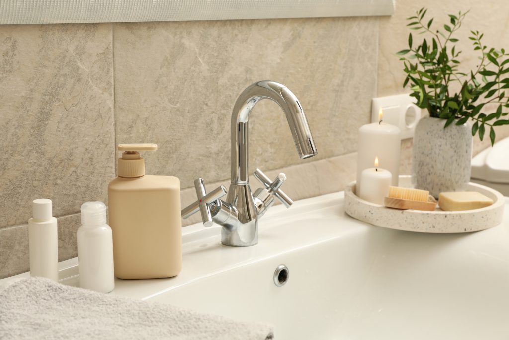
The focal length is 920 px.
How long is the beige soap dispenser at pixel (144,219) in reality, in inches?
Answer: About 6.7 inches
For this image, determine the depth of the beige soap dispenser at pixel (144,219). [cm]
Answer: About 117.8 centimetres
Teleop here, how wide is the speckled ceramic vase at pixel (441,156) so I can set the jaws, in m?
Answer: About 0.095 metres
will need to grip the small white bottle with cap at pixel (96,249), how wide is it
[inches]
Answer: About 1.7 inches
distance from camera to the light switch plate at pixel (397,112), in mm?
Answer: About 1659 millimetres
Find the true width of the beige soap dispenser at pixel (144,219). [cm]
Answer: About 9.1 centimetres
